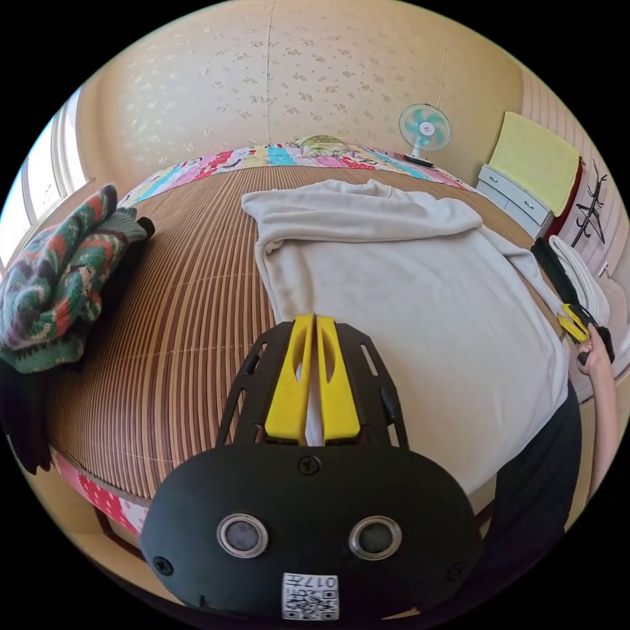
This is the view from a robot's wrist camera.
Q1. Depth to point (363,220), please. [millimeters] No need to be exact. Digits only.
A1. 273

Q2. Depth check: is point (218,174) in front of point (260,303) from the camera's point of view?
A2. No.

Q3. Between point (260,303) and point (331,160), what's the distance? [millimeters] No need to be exact. Digits only.
A3. 946

Q4. Where along the depth axis is point (246,203), counting from the camera? [millimeters] No need to be exact. Digits only.
A4. 301

Q5. hey which is further back, point (331,160) or point (171,222)
A5. point (331,160)

Q6. What's the range from the camera to point (477,350)? [millimeters] No need to be exact. Digits only.
A6. 177

Q7. Length of the straight line joining point (246,203) and point (171,222)? [millimeters] No need to be exact. Digits only.
A7. 208

